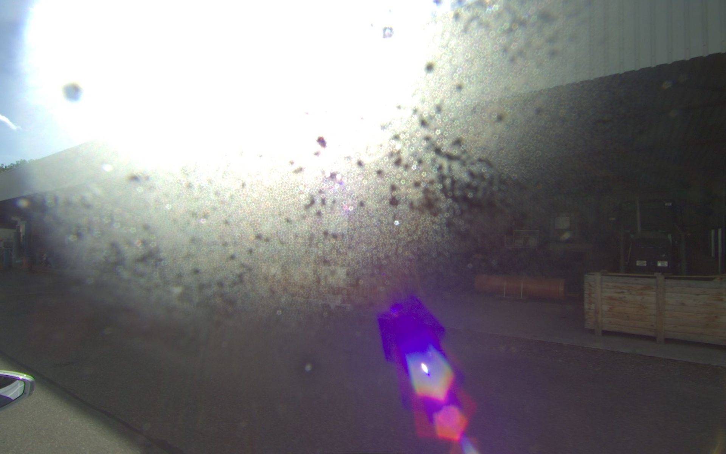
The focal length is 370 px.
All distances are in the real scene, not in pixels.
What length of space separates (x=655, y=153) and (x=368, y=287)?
11.3 meters

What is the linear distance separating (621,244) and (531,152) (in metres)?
4.92

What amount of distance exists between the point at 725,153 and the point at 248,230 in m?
15.4

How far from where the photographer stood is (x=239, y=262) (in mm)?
12418

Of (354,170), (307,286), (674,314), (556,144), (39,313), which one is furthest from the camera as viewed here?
(354,170)

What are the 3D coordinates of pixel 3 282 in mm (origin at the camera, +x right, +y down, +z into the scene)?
(-12681, 1648, 13088)

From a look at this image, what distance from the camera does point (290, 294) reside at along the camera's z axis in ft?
31.9

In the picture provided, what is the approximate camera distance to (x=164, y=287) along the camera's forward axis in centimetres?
1201

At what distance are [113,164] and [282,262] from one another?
9716mm

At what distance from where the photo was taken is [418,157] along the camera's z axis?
1484cm

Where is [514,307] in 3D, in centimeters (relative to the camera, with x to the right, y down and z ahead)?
(371, 173, 909)

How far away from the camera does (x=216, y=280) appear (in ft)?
29.5

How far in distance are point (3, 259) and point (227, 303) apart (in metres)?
23.0

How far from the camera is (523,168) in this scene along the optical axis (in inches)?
602

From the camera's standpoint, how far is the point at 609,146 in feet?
40.7

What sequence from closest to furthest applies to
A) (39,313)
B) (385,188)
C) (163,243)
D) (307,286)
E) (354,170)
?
(39,313) < (307,286) < (163,243) < (354,170) < (385,188)

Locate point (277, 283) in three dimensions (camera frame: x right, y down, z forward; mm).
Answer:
(-2360, 1297, 10196)

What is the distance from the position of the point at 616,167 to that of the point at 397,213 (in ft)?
40.3

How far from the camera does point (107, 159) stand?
15219 millimetres

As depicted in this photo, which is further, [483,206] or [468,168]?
[483,206]

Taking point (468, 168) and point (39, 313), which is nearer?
point (39, 313)

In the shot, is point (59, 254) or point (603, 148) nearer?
point (603, 148)

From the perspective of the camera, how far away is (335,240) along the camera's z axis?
10.2 m
